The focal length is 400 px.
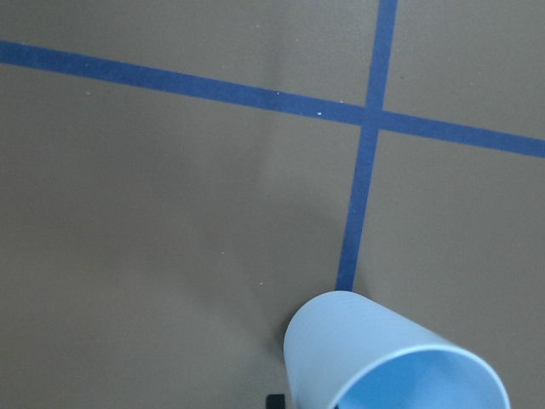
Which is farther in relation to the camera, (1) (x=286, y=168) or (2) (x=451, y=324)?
(2) (x=451, y=324)

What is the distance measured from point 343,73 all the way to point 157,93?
0.09 meters

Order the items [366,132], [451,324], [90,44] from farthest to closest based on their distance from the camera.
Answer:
[451,324]
[366,132]
[90,44]

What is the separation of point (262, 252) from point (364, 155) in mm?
75

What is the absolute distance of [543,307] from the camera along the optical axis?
23.8 cm

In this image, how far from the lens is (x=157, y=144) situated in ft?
0.63

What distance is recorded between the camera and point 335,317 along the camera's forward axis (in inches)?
7.23

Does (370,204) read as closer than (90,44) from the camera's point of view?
No

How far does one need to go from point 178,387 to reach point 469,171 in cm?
19.7

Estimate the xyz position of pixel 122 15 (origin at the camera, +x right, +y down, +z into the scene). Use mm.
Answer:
(-70, -89, 185)

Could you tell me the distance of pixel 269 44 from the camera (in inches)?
7.74

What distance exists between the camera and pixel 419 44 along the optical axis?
209mm

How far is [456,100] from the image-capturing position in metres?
0.21

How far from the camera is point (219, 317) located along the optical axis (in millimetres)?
207

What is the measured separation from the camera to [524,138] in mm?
224

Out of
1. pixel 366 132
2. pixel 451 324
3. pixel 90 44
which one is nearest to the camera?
pixel 90 44

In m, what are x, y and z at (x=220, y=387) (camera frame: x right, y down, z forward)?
(-0.028, 0.097, 0.211)

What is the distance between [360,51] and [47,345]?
0.711ft

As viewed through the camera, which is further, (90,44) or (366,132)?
(366,132)

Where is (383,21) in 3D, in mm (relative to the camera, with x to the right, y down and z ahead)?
(58, -95, 204)

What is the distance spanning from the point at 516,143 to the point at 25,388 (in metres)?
0.29

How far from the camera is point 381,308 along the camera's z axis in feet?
0.65
